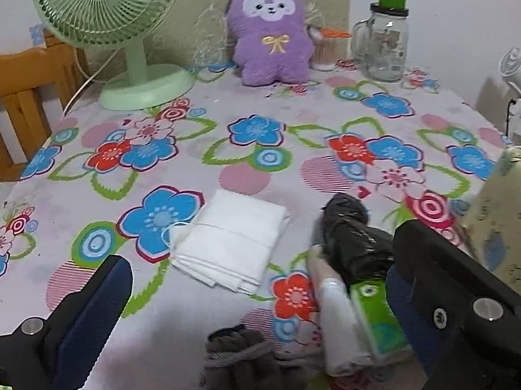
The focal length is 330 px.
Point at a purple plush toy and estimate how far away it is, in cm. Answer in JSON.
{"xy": [270, 31], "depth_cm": 50.5}
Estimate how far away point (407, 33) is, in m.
0.51
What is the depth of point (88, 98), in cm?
53.8
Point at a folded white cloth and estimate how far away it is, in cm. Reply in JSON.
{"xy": [233, 240], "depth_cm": 23.4}
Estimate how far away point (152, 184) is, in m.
0.33
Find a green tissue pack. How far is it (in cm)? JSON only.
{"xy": [370, 314], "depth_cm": 17.2}
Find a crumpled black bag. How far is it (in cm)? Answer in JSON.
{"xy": [352, 235], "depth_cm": 19.9}
